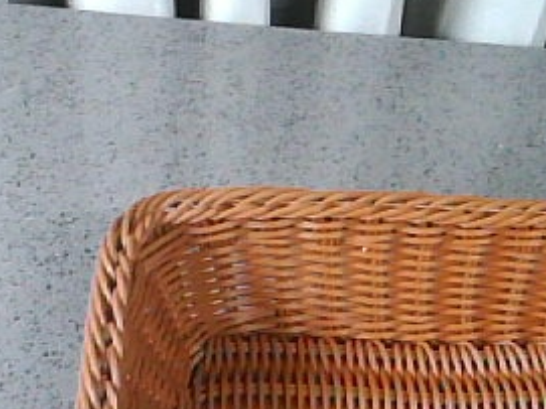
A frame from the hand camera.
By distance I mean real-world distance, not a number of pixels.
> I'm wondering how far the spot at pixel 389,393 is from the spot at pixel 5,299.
~176 mm
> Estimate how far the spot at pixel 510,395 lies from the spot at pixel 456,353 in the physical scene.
~31 mm
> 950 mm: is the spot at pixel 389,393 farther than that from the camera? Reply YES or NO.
NO
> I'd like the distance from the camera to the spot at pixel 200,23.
~607 mm
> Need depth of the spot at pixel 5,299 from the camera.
~451 mm
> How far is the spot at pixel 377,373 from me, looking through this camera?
~417 mm
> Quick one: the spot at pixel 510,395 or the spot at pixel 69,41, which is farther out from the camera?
the spot at pixel 69,41
